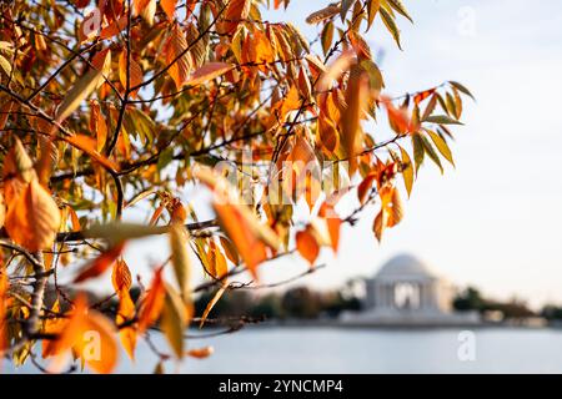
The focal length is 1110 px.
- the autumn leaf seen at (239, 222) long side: 9.5 cm
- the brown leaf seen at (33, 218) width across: 4.9 cm
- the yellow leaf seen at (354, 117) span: 9.6 cm
